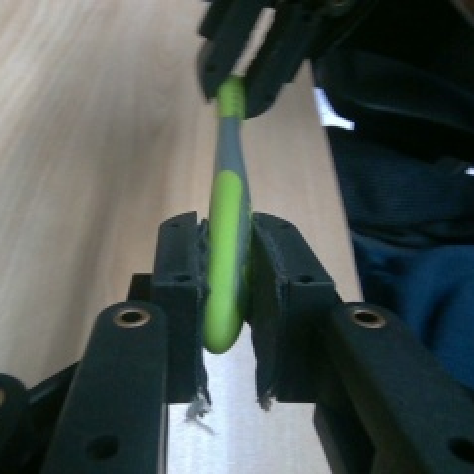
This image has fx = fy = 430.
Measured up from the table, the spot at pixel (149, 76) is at 0 centimetres.
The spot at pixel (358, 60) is 2 centimetres above the table.
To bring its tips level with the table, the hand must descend 8 centimetres.
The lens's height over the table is 17 centimetres.
